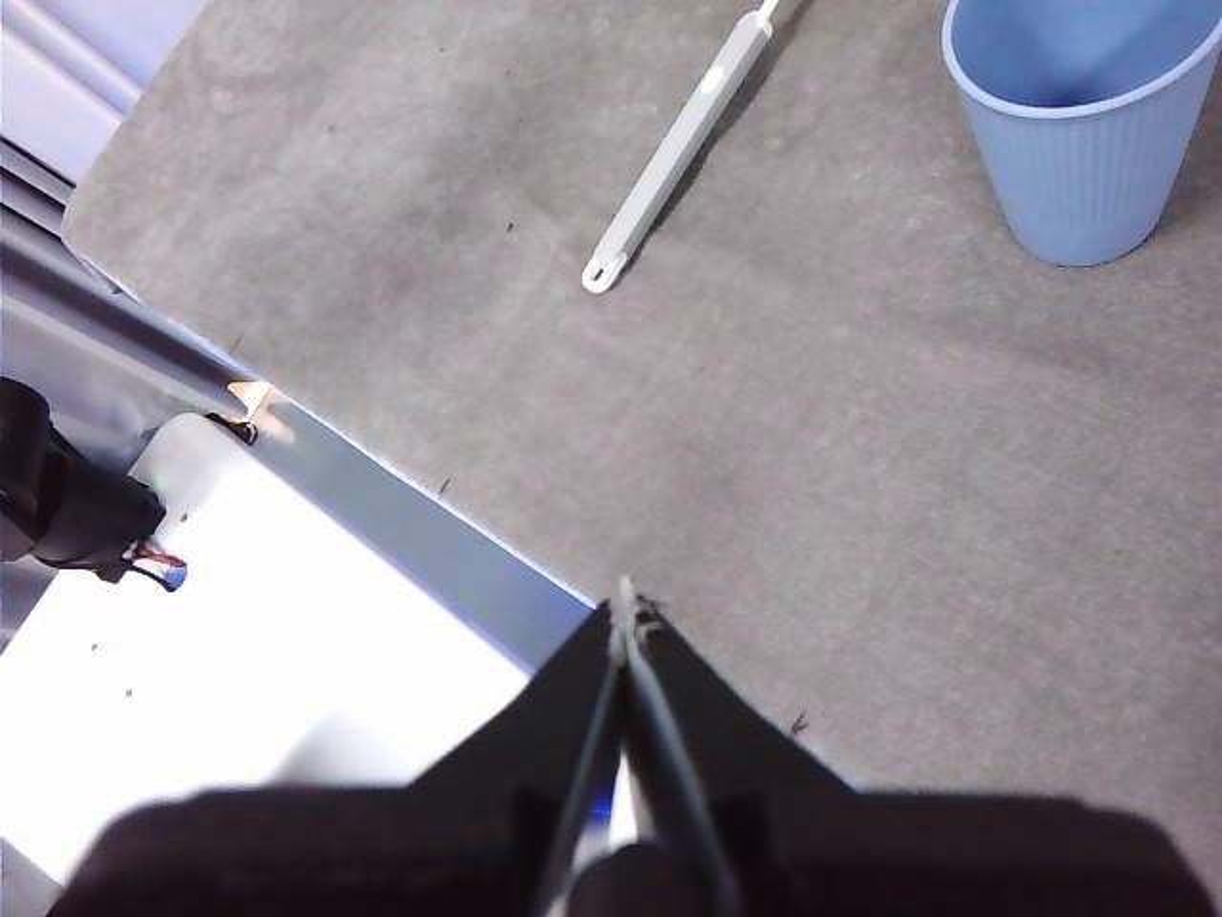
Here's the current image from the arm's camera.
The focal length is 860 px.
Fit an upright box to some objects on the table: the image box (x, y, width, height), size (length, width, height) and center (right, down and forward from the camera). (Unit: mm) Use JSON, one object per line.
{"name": "white utensil handle", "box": [582, 11, 191, 283], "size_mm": [159, 18, 20], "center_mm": [34, -156, 445]}

